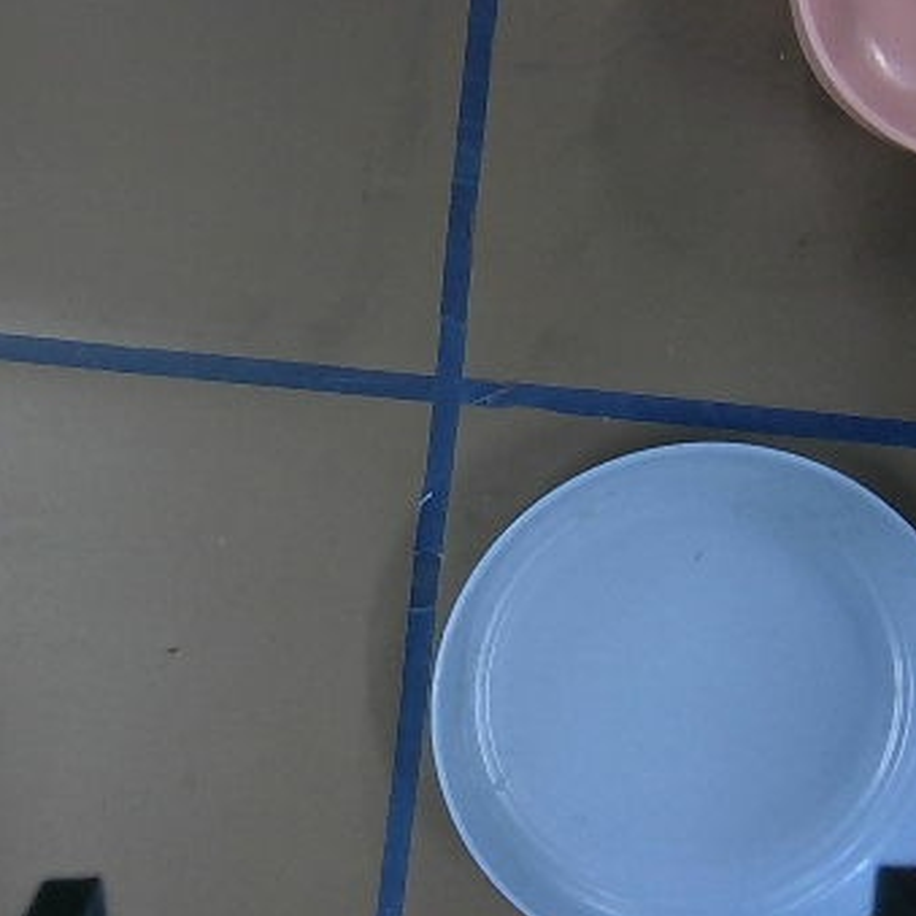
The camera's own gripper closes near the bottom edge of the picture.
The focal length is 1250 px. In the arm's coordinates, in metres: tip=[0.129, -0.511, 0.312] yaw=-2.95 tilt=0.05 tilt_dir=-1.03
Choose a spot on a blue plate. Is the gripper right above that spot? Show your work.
Blue plate: pixel (703, 690)
Going straight down, the gripper lands at: (438, 560)
Gap right in the picture ≈ 0.101 m
Gap up in the picture ≈ -0.052 m
Picture right, in the arm's axes = (cos(yaw), sin(yaw)) = (cos(-2.95), sin(-2.95)) = (-0.982, -0.190)
Picture up, in the arm's axes = (-sin(yaw), cos(yaw)) = (0.190, -0.982)
Move = gap right × picture right + gap up × picture up = 0.101 × (-0.982, -0.190) + (-0.052) × (0.190, -0.982) = (-0.109, 0.032) m
Goal = tip + move = (0.129, -0.511) + (-0.109, 0.032) = (0.020, -0.479) m
Distance to move = √((-0.109)² + 0.032²) = 0.114 m
Lined up (within 0.02 m)? 0.114 ≥ 0.02, so no
